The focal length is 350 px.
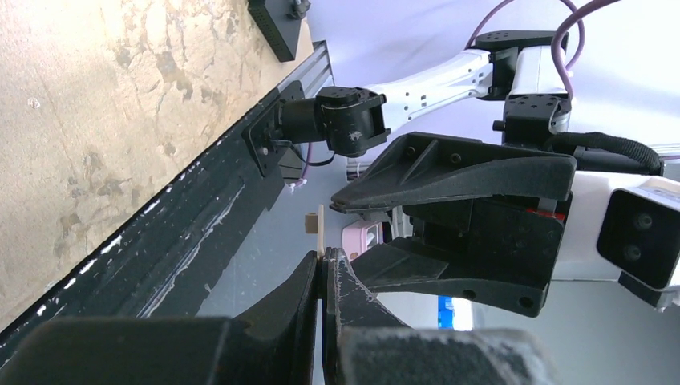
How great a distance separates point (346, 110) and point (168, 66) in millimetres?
200

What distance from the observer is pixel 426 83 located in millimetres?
474

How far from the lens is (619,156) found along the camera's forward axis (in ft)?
0.79

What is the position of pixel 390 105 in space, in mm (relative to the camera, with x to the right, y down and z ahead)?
(59, -119, 456)

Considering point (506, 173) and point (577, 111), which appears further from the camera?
point (577, 111)

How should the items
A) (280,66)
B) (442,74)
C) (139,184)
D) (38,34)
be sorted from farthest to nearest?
(280,66)
(442,74)
(139,184)
(38,34)

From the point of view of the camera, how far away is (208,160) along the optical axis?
1.177 feet

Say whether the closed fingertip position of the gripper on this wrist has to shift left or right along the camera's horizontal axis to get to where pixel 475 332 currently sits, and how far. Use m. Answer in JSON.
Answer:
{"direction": "right", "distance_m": 0.021}

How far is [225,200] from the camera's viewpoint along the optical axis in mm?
380

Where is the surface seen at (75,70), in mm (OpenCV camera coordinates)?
(-182, -85, 230)

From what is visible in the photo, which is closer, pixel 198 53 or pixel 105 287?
pixel 105 287

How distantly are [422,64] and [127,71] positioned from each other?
0.57 meters

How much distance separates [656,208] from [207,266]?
1.137ft

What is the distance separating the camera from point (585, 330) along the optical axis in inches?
100.54

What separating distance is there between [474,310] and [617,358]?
3.326 feet

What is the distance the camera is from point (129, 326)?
34 mm

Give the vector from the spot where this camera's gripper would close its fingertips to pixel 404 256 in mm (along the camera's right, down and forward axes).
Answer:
(45, 14, 68)

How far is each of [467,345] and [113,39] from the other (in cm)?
32.1

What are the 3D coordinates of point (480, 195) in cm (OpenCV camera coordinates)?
(7.3, 0.0, 18.5)

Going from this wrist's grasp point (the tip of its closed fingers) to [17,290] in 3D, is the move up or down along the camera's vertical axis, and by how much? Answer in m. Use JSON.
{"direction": "down", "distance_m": 0.030}

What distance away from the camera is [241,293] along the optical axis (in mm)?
401

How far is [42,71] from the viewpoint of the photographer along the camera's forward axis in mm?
211

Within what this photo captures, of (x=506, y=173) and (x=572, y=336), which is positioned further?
(x=572, y=336)

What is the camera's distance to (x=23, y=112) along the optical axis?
20.1 cm

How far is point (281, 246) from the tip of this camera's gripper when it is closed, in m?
0.37

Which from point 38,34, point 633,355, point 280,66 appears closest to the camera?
point 38,34

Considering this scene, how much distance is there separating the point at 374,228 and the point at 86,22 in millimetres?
707
